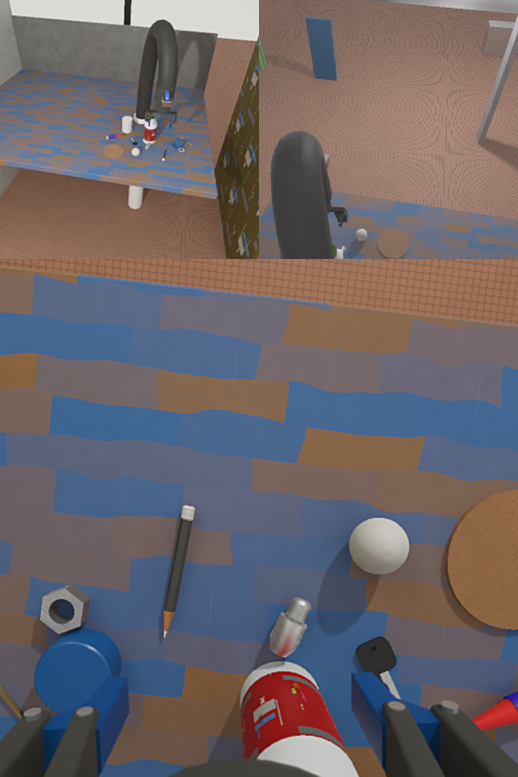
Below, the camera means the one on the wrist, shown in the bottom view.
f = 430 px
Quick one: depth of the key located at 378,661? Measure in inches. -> 11.4 in
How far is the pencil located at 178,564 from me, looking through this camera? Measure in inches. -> 10.6 in
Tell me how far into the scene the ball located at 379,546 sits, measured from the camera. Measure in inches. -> 9.9 in
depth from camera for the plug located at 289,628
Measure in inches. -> 10.5 in
